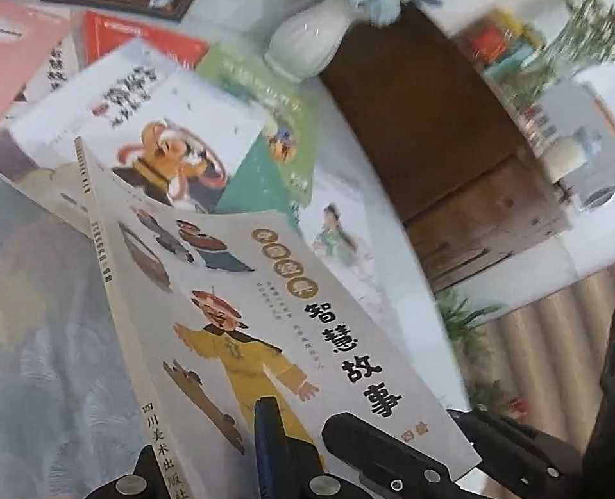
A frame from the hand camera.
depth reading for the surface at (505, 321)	162.3 centimetres.
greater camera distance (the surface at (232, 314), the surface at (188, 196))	The surface at (188, 196).
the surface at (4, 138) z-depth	21.0 centimetres.
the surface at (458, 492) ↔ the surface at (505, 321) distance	174.9 centimetres.
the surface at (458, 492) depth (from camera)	11.5 centimetres.
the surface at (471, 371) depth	165.2 centimetres.
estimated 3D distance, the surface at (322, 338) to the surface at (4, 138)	25.1 centimetres.
